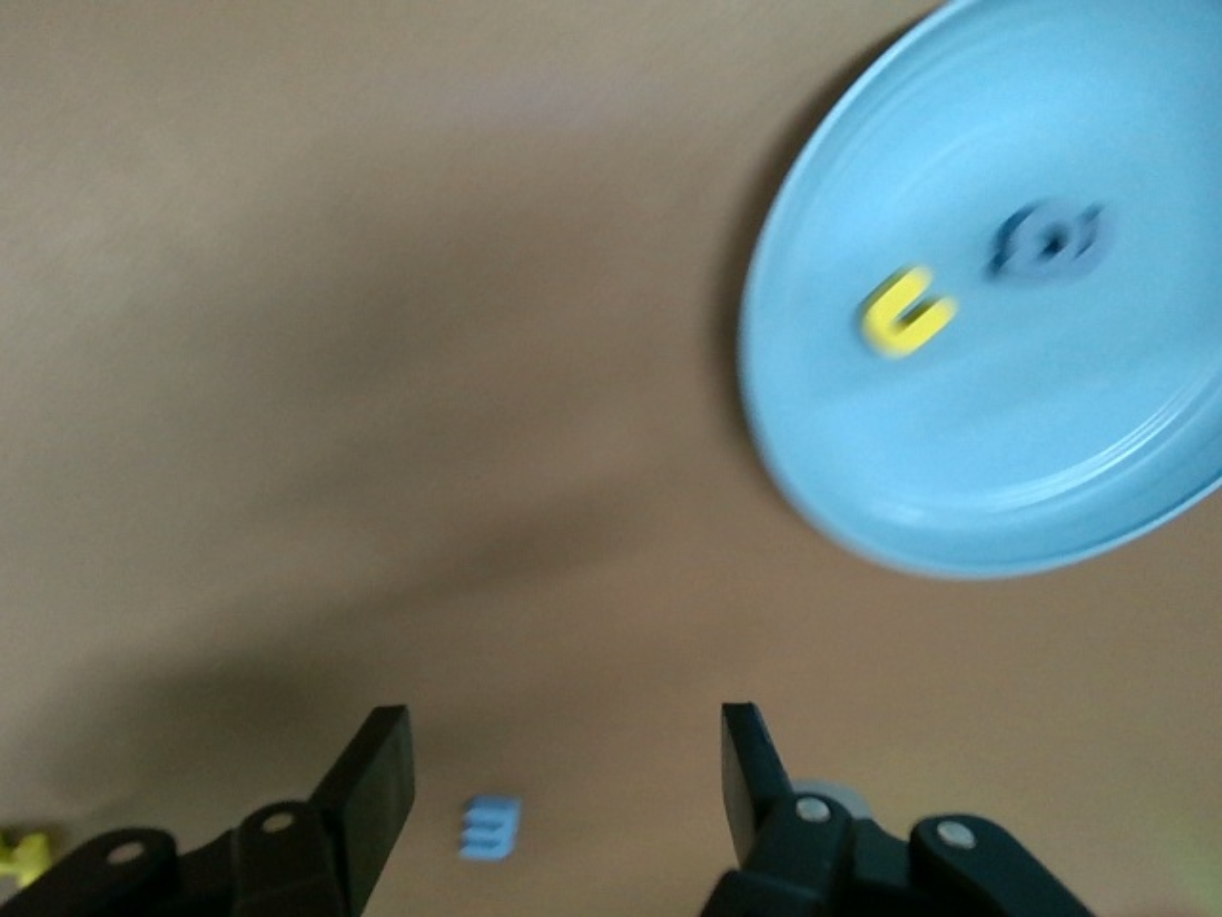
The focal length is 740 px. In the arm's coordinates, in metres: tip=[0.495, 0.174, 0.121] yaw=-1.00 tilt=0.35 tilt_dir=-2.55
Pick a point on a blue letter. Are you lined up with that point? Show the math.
Blue letter: at (1047, 241)
Going straight down, the gripper lands at: (579, 468)
Offset right in the picture ≈ 0.154 m
Offset up in the picture ≈ 0.083 m
Picture right, in the arm's axes = (cos(yaw), sin(yaw)) = (cos(-1.00), sin(-1.00)) = (0.540, -0.841)
Picture up, in the arm's axes = (-sin(yaw), cos(yaw)) = (0.841, 0.540)
Move = offset right × picture right + offset up × picture up = 0.154 × (0.540, -0.841) + 0.083 × (0.841, 0.540) = (0.153, -0.085) m
New position = tip + move = (0.495, 0.174) + (0.153, -0.085) = (0.648, 0.089) m
Distance to move = √(0.153² + (-0.085)²) = 0.175 m
Lined up (within 0.02 m)? 0.175 ≥ 0.02, so no
